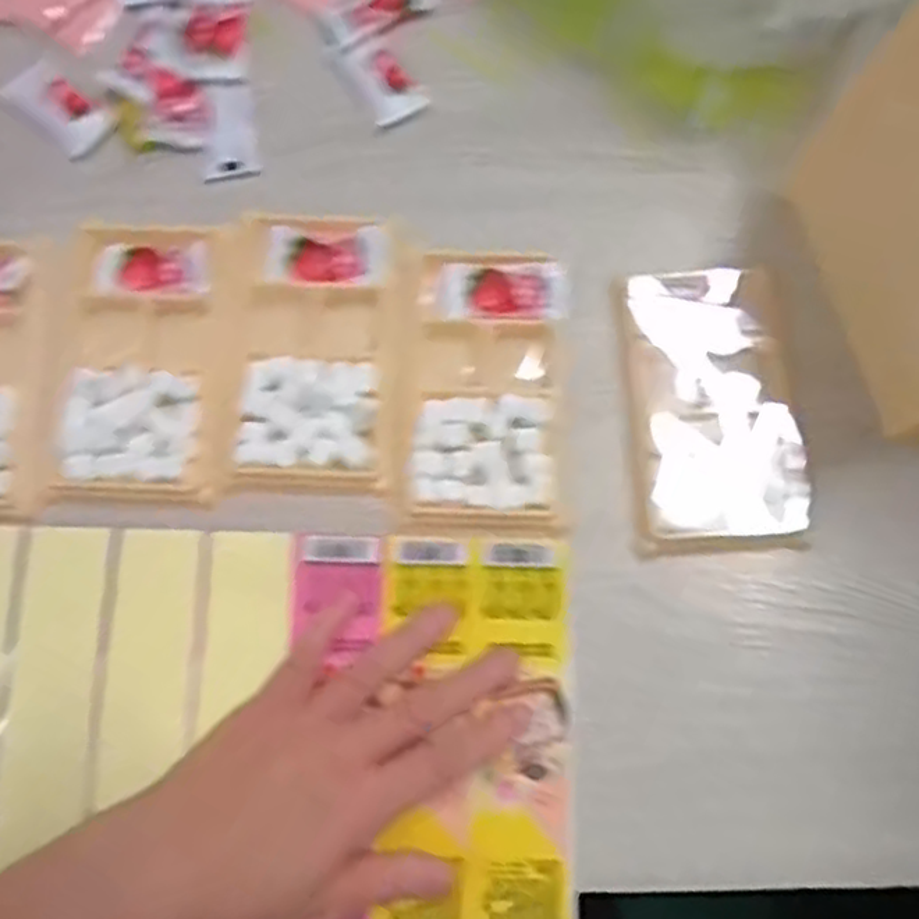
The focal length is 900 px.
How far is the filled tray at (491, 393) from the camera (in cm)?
41.2
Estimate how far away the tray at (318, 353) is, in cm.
41.2
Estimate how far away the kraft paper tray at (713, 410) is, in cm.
41.6
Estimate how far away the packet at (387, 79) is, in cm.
45.3
